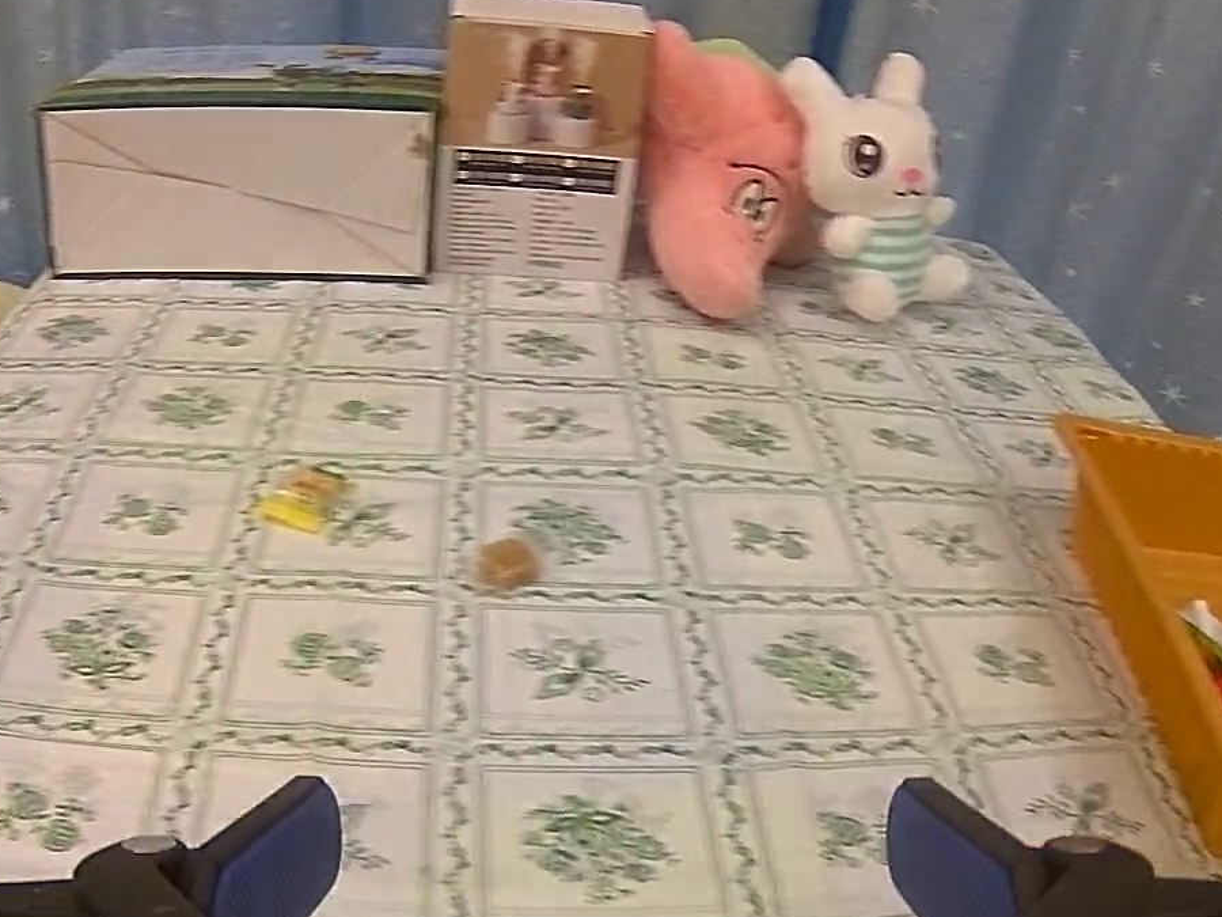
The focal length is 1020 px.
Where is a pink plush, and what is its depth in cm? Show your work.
Location: (721, 125)
Opposite edges: (642, 169), (801, 169)
Apparent span = 801 - 642 = 159 px
Actual span: about 11.6 cm
Depth = focal length * actual span / apparent span = 1020 * 11.6 / 159 = 74.4 cm
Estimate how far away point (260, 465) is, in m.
0.497
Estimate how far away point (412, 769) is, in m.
0.372
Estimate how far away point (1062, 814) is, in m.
0.387
